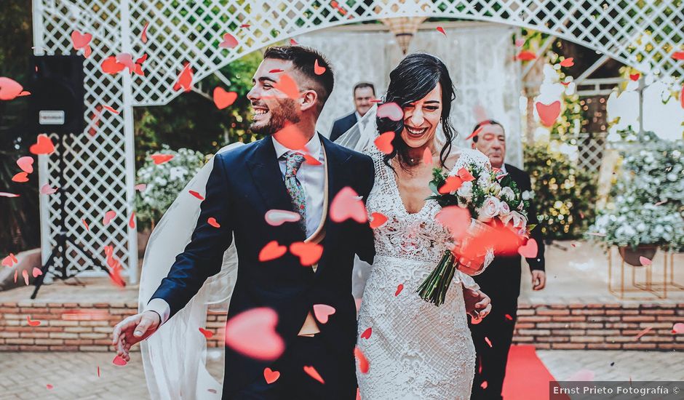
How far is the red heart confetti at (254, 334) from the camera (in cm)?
239.3
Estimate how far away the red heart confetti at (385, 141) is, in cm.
291.6
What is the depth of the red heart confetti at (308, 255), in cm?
246.7
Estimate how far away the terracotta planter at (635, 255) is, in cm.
664.1
